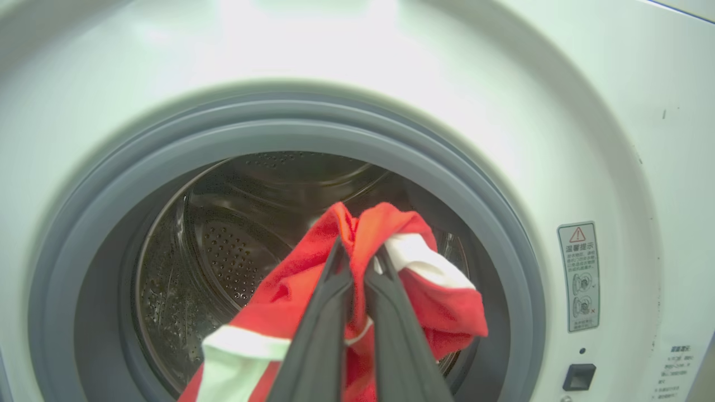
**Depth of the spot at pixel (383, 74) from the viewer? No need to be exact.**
around 14 cm

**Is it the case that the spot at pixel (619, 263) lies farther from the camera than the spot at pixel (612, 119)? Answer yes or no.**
yes

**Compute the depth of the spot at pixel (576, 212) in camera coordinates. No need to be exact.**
around 17 cm

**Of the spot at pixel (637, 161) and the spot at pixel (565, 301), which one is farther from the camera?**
the spot at pixel (565, 301)

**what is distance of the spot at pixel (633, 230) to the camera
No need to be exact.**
around 16 cm

